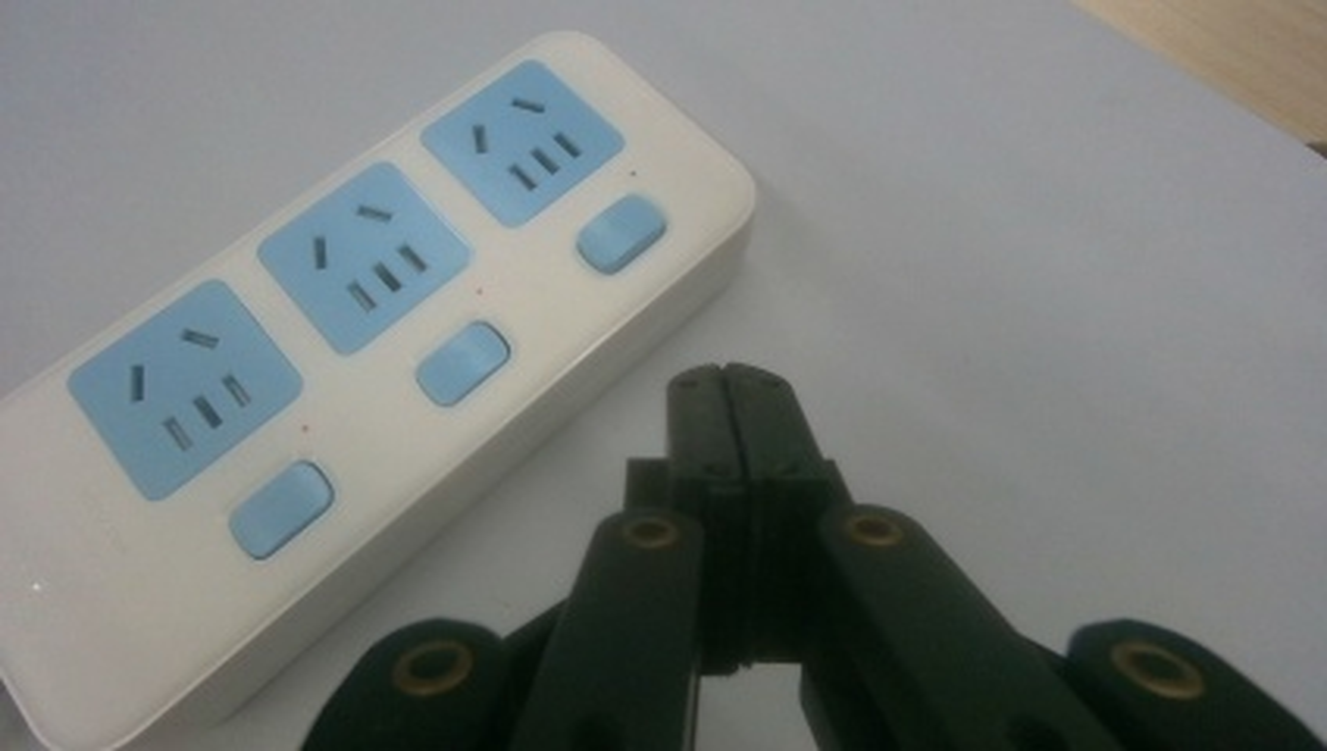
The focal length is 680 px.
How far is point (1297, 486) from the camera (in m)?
0.162
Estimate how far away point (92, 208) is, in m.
0.176
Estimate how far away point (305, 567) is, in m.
0.122
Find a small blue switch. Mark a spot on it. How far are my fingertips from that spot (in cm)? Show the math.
Where the fingertips would meet: at (716, 414), depth ≈ 11.2 cm
Small blue switch: at (624, 229), depth ≈ 14.3 cm
Ahead = object depth − fingertip depth = 14.3 − 11.2 = 3.1 cm
Right of the fingertips ≈ -1.7 cm
Down from the fingertips ≈ -3.7 cm
Distance = √(ahead² + right² + down²) = √(3.1² + (-1.7)² + (-3.7)²) = 5.1 cm
